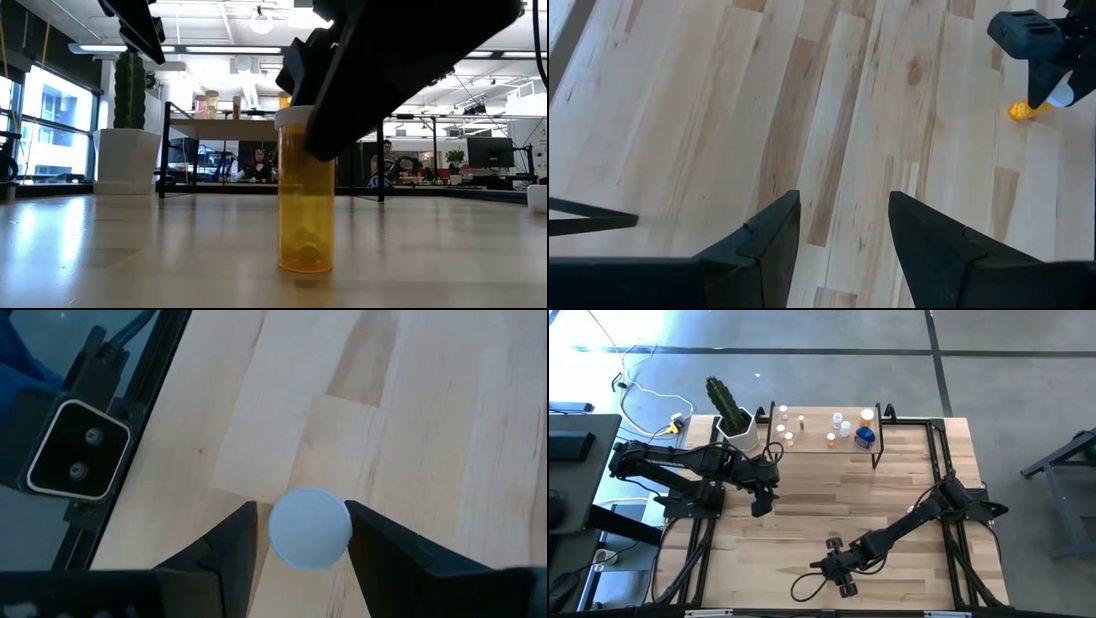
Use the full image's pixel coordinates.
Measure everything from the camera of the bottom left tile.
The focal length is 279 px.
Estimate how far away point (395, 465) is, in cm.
14.8
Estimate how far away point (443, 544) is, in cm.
13.7
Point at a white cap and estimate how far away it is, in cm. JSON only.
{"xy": [309, 527], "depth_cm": 8.9}
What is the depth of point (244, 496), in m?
0.154
